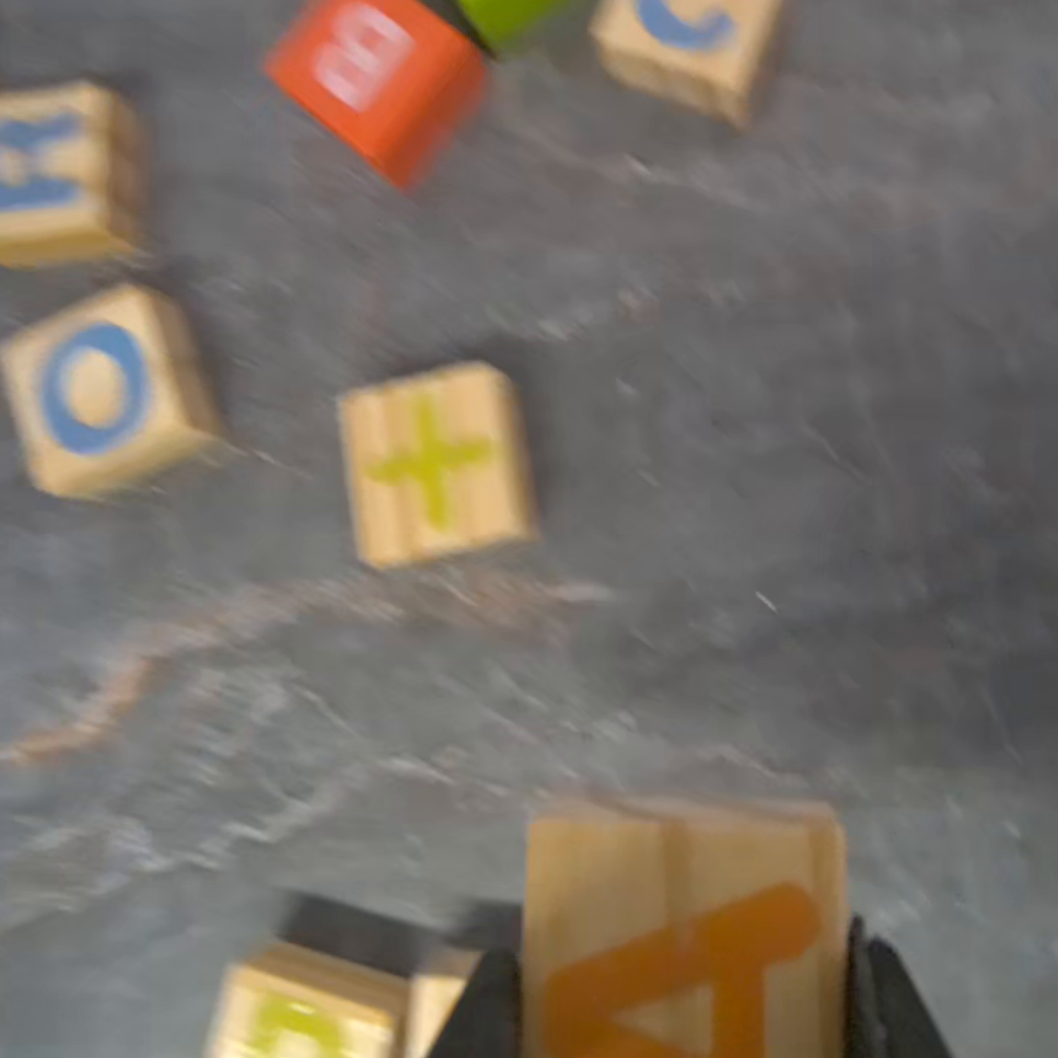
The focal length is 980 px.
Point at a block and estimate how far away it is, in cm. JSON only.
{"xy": [686, 901], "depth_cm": 8.4}
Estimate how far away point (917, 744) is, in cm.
17.8
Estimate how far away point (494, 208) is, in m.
0.20
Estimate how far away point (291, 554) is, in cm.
19.5
